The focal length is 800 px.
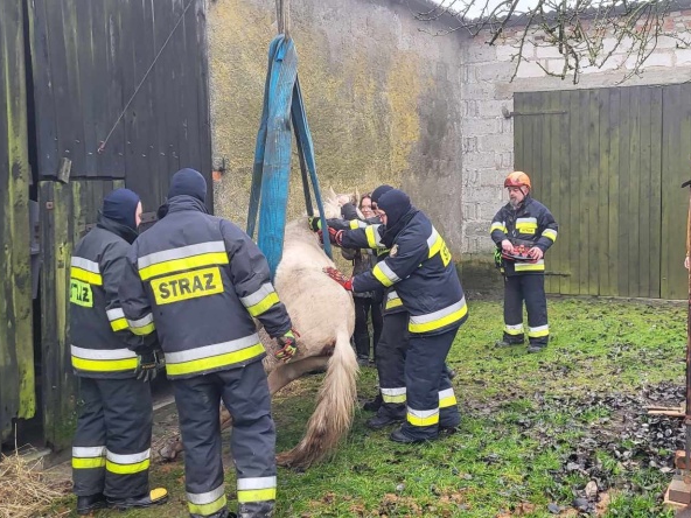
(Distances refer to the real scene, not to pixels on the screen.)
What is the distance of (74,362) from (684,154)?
9.02 meters

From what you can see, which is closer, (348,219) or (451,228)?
(348,219)

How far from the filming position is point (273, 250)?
5.04m

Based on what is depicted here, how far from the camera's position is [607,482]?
4.58 metres

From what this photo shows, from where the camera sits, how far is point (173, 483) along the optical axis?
16.2 feet

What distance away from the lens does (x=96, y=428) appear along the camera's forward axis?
4.61 metres

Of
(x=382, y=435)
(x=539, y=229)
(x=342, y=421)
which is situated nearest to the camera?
(x=342, y=421)

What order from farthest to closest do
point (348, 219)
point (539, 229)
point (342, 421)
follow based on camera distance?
point (539, 229) → point (348, 219) → point (342, 421)

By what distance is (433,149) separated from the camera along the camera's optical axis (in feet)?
37.9

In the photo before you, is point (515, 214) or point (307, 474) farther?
point (515, 214)

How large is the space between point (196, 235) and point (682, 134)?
8718mm

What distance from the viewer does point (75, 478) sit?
4.56 meters

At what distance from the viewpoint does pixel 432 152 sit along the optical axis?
454 inches

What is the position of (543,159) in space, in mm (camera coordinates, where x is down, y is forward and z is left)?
(-1471, 11689, -2917)

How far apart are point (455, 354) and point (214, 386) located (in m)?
4.41

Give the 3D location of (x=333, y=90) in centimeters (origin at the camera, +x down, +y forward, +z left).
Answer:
(-196, 926, 14)

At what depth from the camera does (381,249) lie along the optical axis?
7.00 metres

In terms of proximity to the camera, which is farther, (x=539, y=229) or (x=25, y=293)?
(x=539, y=229)

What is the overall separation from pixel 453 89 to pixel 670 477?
27.7 feet

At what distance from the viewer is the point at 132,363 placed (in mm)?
4485

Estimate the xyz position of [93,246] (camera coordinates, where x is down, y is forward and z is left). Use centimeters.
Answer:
(-7, 452, 142)

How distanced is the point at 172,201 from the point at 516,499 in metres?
2.52

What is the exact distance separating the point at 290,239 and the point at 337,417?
161 centimetres
